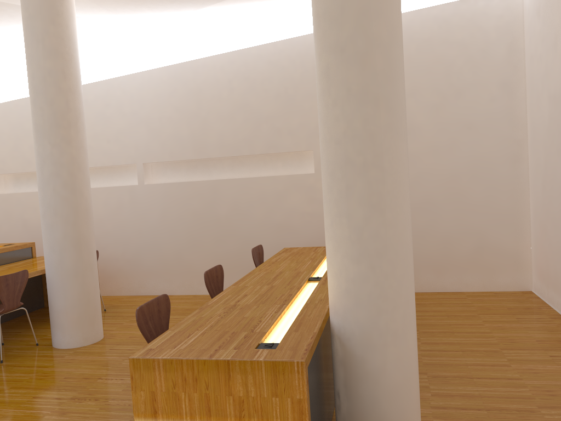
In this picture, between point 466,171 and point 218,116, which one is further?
point 218,116

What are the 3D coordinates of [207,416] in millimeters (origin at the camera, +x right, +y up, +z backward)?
(-299, -849, -2000)

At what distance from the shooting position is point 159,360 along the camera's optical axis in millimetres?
2030

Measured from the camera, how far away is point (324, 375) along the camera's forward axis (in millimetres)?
2442

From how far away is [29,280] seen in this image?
557cm

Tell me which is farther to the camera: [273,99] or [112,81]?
[112,81]

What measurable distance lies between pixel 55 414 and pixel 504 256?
4388mm

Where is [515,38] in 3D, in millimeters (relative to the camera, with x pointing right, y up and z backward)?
(2403, 1754, -4961)

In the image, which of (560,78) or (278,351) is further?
(560,78)

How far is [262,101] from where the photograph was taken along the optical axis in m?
5.58

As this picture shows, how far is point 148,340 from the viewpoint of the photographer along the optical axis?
103 inches

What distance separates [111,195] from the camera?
608cm

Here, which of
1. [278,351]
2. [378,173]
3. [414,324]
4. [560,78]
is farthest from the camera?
[560,78]

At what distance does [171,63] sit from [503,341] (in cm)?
466

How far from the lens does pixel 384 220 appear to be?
2.22 m

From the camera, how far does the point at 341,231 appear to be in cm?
229

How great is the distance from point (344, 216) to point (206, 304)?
1.11 m

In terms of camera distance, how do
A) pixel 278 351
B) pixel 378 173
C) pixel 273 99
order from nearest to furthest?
pixel 278 351 → pixel 378 173 → pixel 273 99

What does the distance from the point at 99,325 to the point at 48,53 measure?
2.37 meters

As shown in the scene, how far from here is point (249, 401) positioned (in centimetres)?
196

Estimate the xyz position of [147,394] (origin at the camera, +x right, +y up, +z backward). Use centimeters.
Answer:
(-56, -78, -205)

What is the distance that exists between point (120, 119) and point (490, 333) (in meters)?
4.69

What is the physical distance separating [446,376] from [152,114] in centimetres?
441
